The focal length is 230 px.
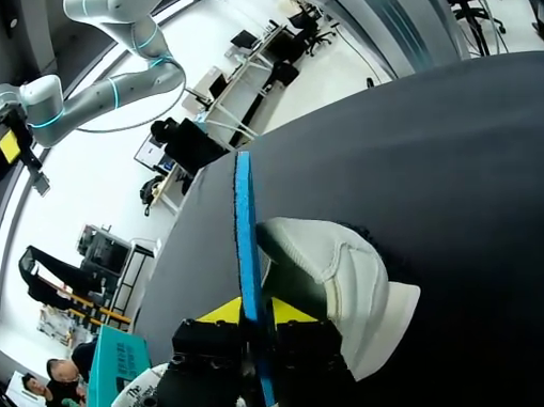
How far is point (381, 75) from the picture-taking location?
1120 millimetres

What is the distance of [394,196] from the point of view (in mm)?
197

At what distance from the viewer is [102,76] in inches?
84.63

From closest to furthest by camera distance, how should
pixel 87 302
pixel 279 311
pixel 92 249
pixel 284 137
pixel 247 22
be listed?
pixel 279 311 < pixel 284 137 < pixel 87 302 < pixel 92 249 < pixel 247 22

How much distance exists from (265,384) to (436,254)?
0.15 m

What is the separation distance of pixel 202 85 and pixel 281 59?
1.57 meters

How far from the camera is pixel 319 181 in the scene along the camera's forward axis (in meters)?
0.30

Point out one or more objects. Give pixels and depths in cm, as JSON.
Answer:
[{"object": "shoe", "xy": [340, 272], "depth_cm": 10.2}]

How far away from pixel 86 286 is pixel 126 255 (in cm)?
65.6

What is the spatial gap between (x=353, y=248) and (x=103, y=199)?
307.6 cm

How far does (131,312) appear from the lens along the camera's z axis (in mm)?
2383

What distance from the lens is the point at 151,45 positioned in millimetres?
416

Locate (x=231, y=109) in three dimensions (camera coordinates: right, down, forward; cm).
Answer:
(-63.9, -153.1, 339.8)

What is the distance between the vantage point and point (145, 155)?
2.60m

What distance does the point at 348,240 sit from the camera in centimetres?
11.5

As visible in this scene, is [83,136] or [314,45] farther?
[314,45]

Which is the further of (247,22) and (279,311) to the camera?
(247,22)

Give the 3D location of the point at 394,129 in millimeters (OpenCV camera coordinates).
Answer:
(149, -89, 233)
